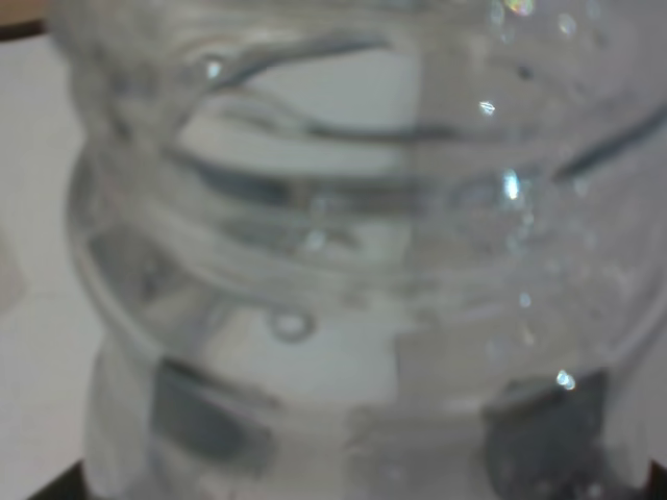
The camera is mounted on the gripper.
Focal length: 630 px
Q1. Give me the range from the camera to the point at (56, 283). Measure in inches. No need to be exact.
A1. 9

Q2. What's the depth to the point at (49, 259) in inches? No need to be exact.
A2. 9

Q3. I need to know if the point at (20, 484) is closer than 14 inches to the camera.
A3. Yes

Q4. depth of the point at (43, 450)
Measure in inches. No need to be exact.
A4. 11

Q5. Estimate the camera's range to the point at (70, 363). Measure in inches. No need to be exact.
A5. 10

